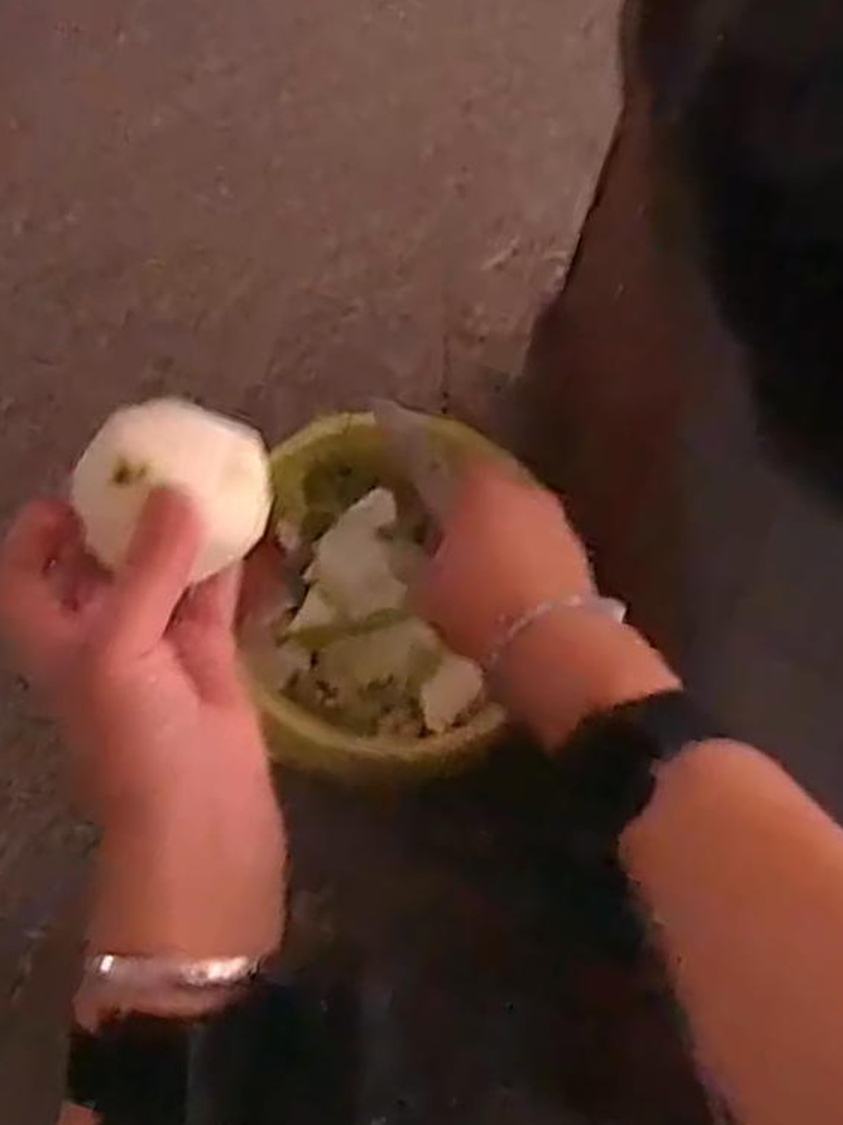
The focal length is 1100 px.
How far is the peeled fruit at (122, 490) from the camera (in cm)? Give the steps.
Opposite edges: (66, 491), (271, 491)
Actual size ≈ 7.0 cm
Size in the image = 271 − 66 = 205 px
Depth = focal length × actual size / size in the image = 1100 × 7.0 / 205 = 37.6 cm
